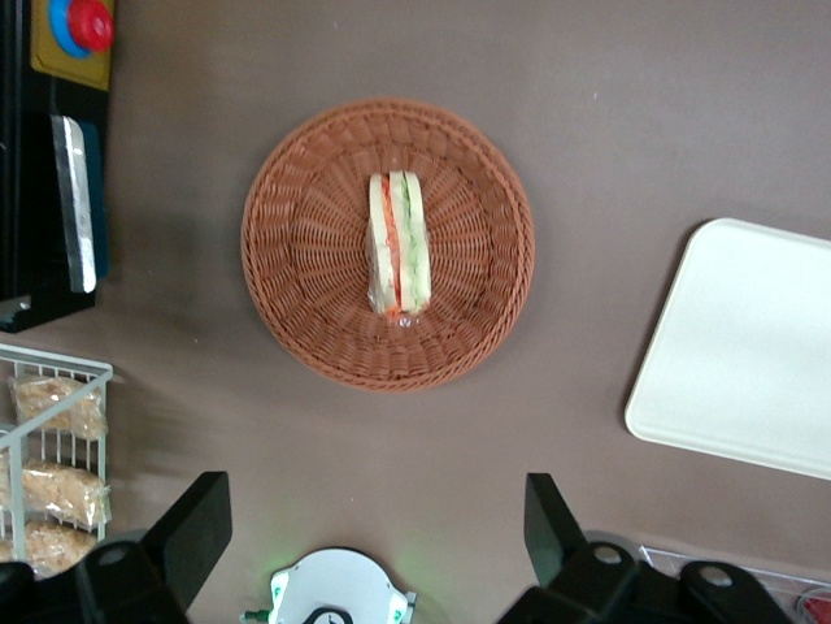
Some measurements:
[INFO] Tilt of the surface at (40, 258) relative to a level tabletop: 90 degrees
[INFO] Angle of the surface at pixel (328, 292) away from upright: 88 degrees
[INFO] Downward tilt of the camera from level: 74 degrees
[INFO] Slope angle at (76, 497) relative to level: 4 degrees
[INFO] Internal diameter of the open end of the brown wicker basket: 0.275 m
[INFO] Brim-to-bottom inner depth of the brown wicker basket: 0.045 m
